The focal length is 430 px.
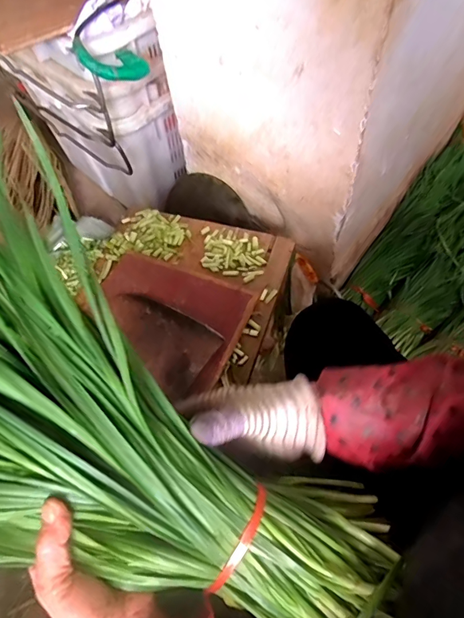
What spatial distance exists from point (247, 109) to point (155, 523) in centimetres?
59.7

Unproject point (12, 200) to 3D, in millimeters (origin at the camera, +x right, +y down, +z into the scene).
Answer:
(-477, -236, 934)

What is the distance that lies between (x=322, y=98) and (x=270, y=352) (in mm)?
411

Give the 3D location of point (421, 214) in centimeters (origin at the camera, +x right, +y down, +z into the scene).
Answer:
(42.5, -21.2, 96.2)

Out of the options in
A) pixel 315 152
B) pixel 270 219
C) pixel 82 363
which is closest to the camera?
pixel 82 363

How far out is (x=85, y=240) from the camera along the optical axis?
1078 millimetres

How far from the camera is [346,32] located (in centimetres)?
48.8

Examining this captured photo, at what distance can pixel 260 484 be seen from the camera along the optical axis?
13.38 inches

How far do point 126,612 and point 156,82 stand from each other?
2.672 feet

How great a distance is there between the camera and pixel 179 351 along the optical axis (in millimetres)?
626

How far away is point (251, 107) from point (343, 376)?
0.475 meters

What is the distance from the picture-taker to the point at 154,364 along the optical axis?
0.618m

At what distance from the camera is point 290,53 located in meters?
0.554

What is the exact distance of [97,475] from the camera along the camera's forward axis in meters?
0.291

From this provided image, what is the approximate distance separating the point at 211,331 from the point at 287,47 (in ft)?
1.288

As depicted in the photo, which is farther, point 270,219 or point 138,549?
point 270,219

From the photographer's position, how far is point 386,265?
35.93 inches

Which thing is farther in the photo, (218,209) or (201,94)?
(218,209)

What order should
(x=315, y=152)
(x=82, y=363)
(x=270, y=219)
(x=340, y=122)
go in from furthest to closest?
(x=270, y=219) > (x=315, y=152) > (x=340, y=122) > (x=82, y=363)

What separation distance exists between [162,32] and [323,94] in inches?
11.26

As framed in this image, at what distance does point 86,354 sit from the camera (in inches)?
11.95

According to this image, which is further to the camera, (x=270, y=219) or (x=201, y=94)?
(x=270, y=219)

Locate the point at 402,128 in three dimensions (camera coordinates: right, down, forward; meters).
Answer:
(0.303, -0.321, 0.762)
